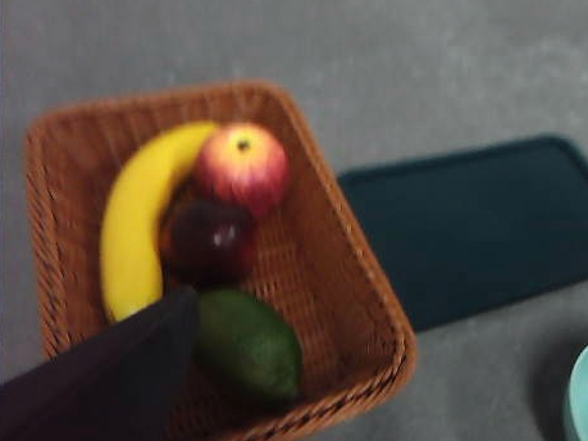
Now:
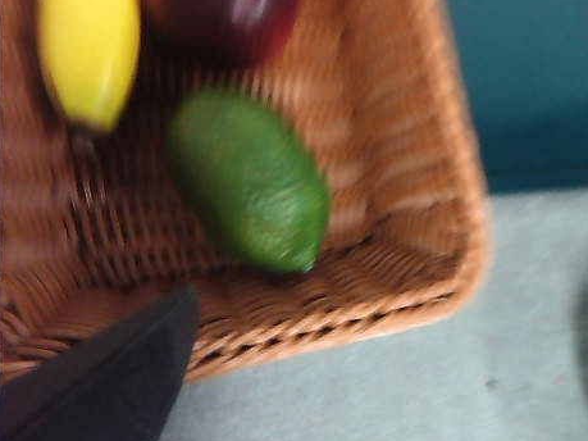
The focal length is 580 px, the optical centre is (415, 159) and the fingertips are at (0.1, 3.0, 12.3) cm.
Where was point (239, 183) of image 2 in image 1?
[230, 337]
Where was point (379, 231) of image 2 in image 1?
[348, 365]
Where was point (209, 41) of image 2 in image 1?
[203, 264]
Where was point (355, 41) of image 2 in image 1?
[305, 246]
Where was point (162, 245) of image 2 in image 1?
[195, 413]
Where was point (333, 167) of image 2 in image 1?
[307, 332]
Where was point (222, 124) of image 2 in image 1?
[215, 304]
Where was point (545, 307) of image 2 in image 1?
[502, 399]
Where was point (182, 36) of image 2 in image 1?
[187, 265]
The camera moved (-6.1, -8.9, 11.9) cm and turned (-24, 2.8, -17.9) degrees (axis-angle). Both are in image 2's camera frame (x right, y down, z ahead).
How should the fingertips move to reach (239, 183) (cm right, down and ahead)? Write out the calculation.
Same point in image 1: (230, 337)
Lens distortion: small
Without the rotation = (230, 337) rotated by (24, -2.8, 17.9) degrees = (194, 23)
Shift in y = 23 - 183 = -160 px
Pixels from centre = 23 - 159 = -136 px
Depth = (focal length · move down - pixels from centre · move ahead) / shift = (580 · (-8.9) - (-136) · 11.9) / (-160) = (-5162 - (-1618.4)) / (-160) = -3543.6 / (-160) = 22.1 cm
Right of the camera = (x - centre x) · depth / focal length = (239 - 415) · 22.1 / 580 = -6.7 cm
Down from the camera = (y - centre y) · depth / focal length = (183 - 159) · 22.1 / 580 = 0.9 cm
Offset = (right, down, depth) - fingertips = (-6.7, 0.9, 22.1) - (0.1, 3.0, 12.3) = (-6.8, -2.1, 9.8) cm
Would the fingertips close on that exact spot? no
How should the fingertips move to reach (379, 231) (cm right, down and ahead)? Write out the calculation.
Same point in image 1: (348, 365)
Lens distortion: small
Without the rotation = (348, 365) rotated by (24, -2.8, 17.9) degrees = (302, 85)
Shift in y = 85 - 231 = -146 px
Pixels from centre = 85 - 159 = -74 px
Depth = (focal length · move down - pixels from centre · move ahead) / shift = (580 · (-8.9) - (-74) · 11.9) / (-146) = (-5162 - (-880.6)) / (-146) = -4281.4 / (-146) = 29.3 cm
Right of the camera = (x - centre x) · depth / focal length = (379 - 415) · 29.3 / 580 = -1.8 cm
Down from the camera = (y - centre y) · depth / focal length = (231 - 159) · 29.3 / 580 = 3.6 cm
Offset = (right, down, depth) - fingertips = (-1.8, 3.6, 29.3) - (0.1, 3.0, 12.3) = (-1.9, 0.6, 17.0) cm
Would the fingertips close on that exact spot? no
